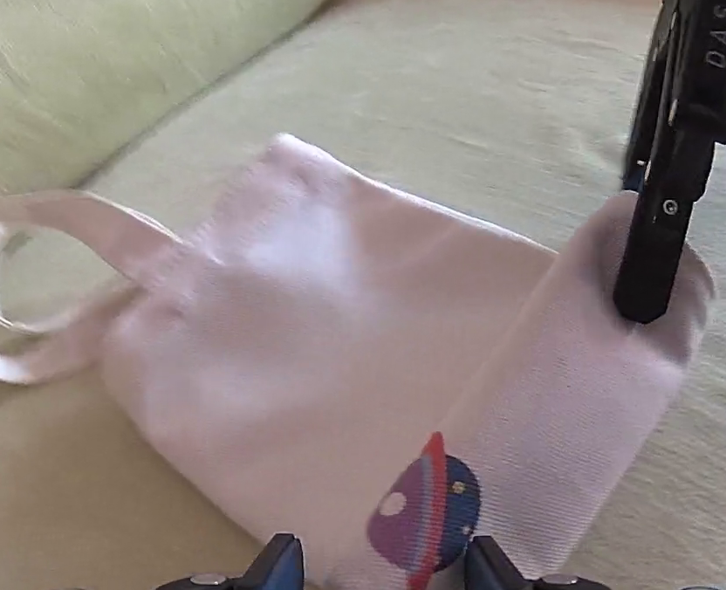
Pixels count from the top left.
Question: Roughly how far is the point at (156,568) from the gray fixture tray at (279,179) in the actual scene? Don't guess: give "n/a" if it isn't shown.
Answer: n/a

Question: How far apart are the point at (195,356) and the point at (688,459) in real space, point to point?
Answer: 191 mm

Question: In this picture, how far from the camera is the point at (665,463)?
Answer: 208 mm

